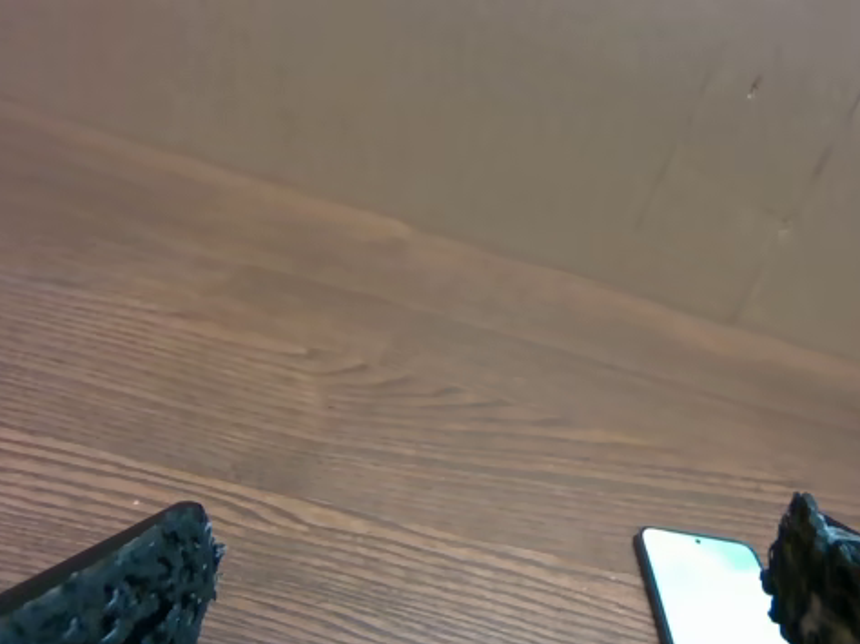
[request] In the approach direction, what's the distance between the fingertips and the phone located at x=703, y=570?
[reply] 161 millimeters
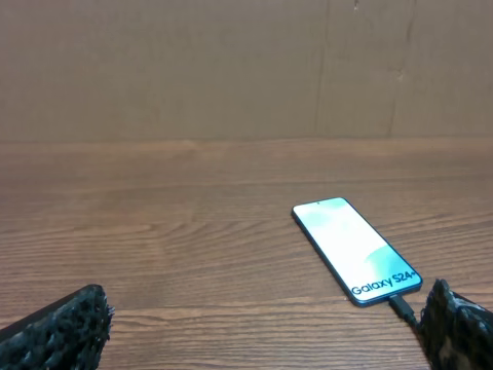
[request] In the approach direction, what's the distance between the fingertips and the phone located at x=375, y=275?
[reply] 177 millimeters
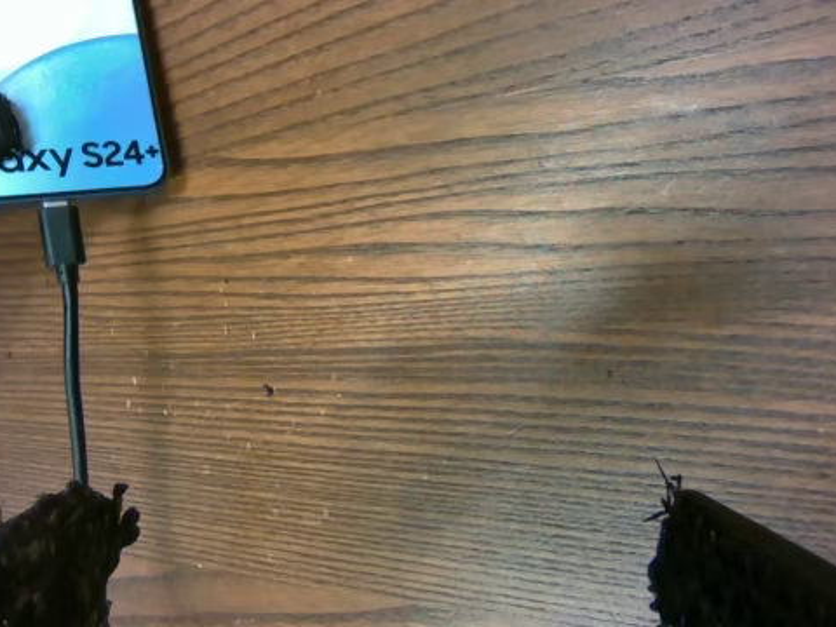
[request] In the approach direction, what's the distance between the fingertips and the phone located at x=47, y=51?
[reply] 138 millimeters
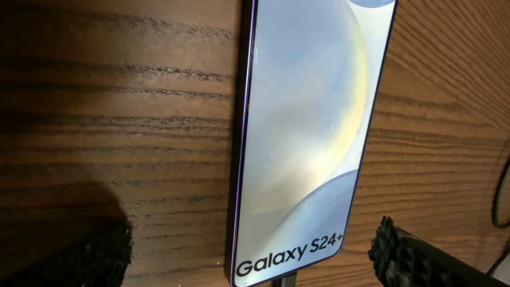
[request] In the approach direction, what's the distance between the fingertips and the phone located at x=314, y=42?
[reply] 40 millimeters
